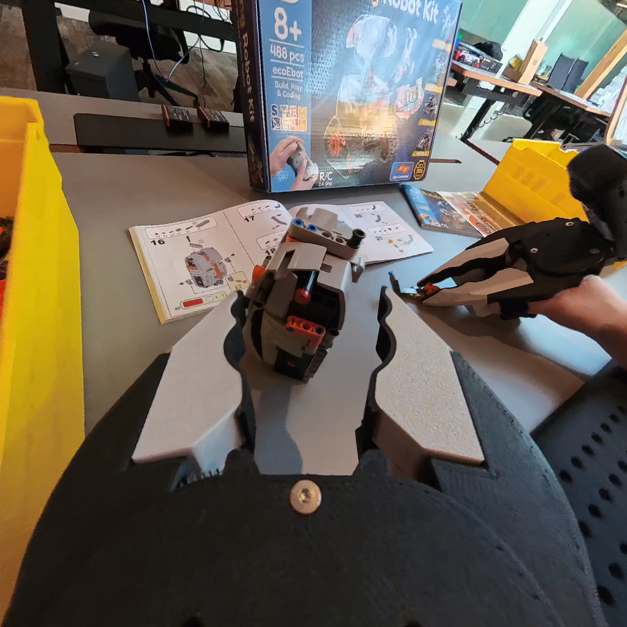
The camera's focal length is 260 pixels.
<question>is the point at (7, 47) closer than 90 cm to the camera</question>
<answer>No.</answer>
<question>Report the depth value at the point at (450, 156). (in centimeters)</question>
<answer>Roughly 69 cm.</answer>
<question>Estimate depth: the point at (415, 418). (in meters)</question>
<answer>Approximately 0.07 m.</answer>
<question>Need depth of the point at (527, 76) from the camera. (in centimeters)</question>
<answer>Its depth is about 232 cm.</answer>
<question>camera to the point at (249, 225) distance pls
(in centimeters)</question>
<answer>I'd say 30 cm.</answer>
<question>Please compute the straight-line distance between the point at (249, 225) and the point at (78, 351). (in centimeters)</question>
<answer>Around 19 cm.</answer>
